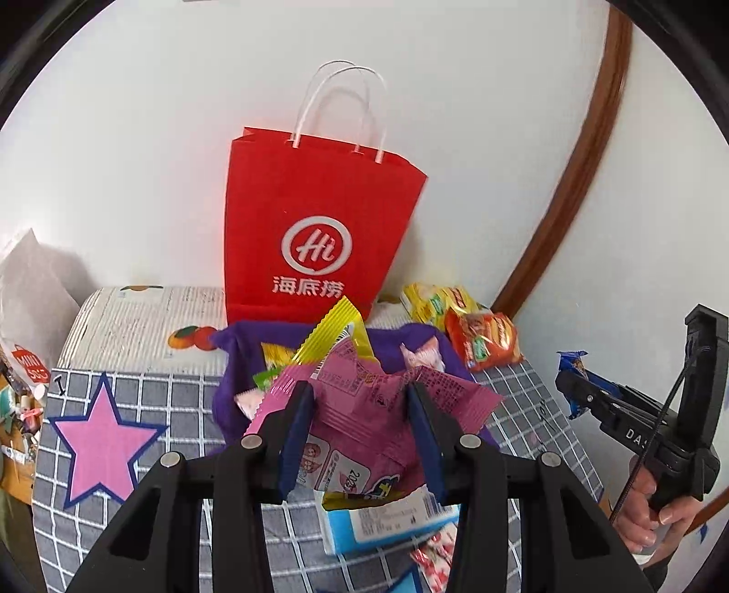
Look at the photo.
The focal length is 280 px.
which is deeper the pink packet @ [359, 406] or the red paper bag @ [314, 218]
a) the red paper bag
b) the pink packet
a
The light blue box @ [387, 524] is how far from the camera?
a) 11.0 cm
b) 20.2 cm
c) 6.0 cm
b
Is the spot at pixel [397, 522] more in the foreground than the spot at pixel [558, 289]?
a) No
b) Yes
b
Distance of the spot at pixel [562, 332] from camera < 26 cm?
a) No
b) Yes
a
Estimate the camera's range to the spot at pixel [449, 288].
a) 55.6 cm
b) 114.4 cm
a
